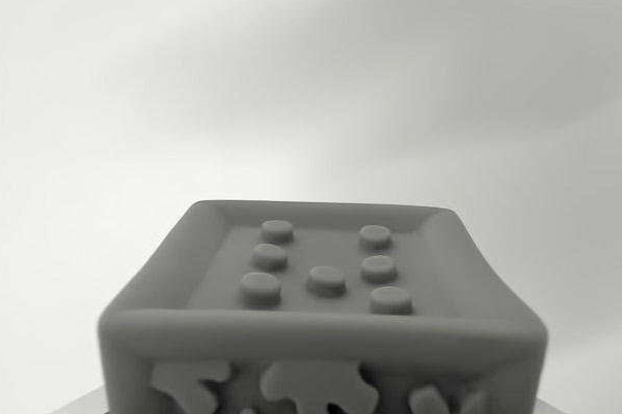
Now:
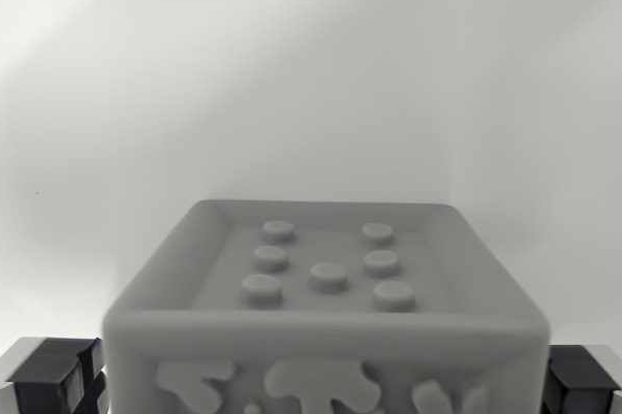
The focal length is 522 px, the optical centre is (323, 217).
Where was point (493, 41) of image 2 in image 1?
[302, 133]
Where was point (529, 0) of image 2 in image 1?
[317, 120]
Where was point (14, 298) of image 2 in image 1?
[76, 214]
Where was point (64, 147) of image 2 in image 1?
[112, 149]
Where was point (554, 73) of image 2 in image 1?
[326, 150]
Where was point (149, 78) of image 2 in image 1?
[155, 126]
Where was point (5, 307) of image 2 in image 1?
[71, 217]
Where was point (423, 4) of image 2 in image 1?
[274, 114]
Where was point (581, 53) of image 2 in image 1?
[337, 144]
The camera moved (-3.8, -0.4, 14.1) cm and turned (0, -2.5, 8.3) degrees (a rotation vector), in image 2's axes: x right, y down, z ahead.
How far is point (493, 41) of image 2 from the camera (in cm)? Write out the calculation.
In image 1: (302, 133)
Lens distortion: small
Corrected for the turn = (302, 133) rotated by (0, 2.5, -8.3) degrees = (313, 135)
Disparity in x = 313 - 493 = -180 px
Pixels from centre = 313 - 323 = -10 px
Depth = (focal length × move right - pixels from centre × move ahead) / disparity = (522 × (-3.8) - (-10) × 14.1) / (-180) = (-1983.6 - (-141)) / (-180) = -1842.6 / (-180) = 10.2 cm
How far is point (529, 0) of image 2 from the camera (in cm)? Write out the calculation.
In image 1: (317, 120)
Lens distortion: small
Corrected for the turn = (317, 120) rotated by (0, 2.5, -8.3) degrees = (326, 120)
Disparity in x = 326 - 529 = -203 px
Pixels from centre = 326 - 323 = 3 px
Depth = (focal length × move right - pixels from centre × move ahead) / disparity = (522 × (-3.8) - 3 × 14.1) / (-203) = (-1983.6 - 42.3) / (-203) = -2025.9 / (-203) = 10.0 cm
